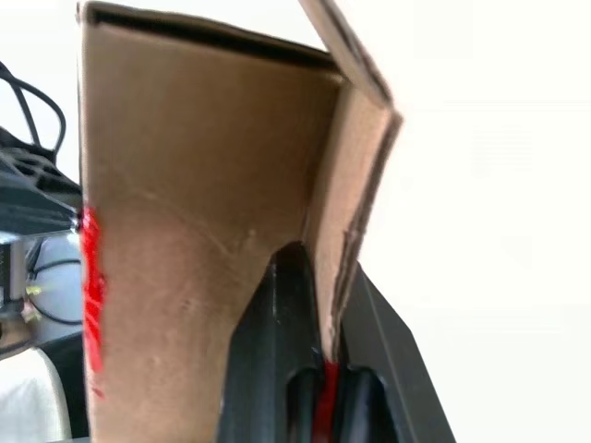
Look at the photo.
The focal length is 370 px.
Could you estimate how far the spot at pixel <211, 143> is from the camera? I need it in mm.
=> Depth: 80 mm.
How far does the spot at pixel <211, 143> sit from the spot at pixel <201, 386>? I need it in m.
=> Close to 0.072 m.
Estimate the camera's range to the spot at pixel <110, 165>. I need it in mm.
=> 78 mm from the camera.
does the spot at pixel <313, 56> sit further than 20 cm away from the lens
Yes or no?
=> no
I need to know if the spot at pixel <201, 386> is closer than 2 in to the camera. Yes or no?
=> no
